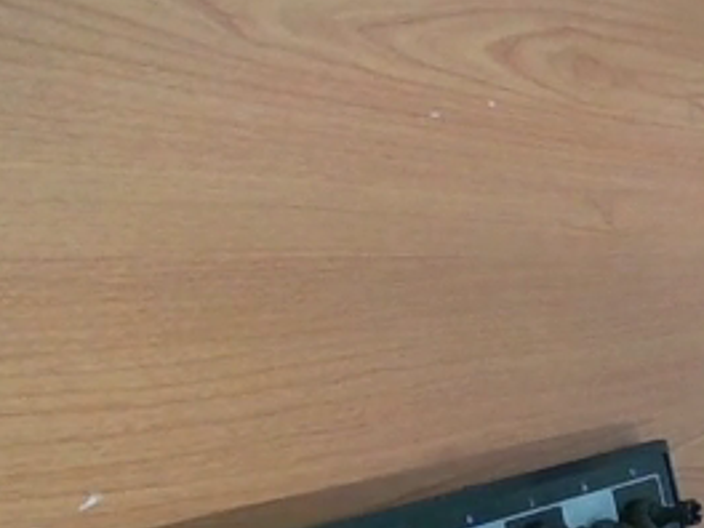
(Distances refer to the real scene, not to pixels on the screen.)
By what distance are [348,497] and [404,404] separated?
0.145 feet

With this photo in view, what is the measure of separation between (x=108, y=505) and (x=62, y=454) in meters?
0.019

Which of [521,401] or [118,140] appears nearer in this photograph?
[118,140]

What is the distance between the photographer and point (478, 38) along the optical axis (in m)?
0.468

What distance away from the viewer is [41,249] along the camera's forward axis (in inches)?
12.85

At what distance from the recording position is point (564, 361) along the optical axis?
441 millimetres

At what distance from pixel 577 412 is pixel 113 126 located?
0.710 feet

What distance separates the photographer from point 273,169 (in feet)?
1.258

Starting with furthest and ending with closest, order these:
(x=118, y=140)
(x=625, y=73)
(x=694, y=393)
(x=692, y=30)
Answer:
(x=692, y=30), (x=625, y=73), (x=694, y=393), (x=118, y=140)

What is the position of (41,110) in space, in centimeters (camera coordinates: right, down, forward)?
(-9.1, -4.5, 34.0)

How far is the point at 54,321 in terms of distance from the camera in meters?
0.322

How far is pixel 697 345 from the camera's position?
501 millimetres

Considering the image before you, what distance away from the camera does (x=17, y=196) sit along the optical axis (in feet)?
1.075

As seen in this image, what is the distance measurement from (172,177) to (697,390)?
0.276 metres

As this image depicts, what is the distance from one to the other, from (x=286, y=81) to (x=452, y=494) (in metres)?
0.161

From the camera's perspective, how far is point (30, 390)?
0.311 metres

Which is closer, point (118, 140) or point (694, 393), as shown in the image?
point (118, 140)

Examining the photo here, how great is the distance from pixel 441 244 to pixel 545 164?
81 mm

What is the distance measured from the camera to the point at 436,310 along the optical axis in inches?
16.05

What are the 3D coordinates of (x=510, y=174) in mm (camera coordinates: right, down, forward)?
(69, -38, 455)

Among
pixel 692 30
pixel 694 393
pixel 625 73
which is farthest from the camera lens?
pixel 692 30

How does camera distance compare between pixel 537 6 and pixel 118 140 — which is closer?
pixel 118 140

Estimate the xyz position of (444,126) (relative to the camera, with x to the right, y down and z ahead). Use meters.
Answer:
(0.039, -0.056, 0.440)
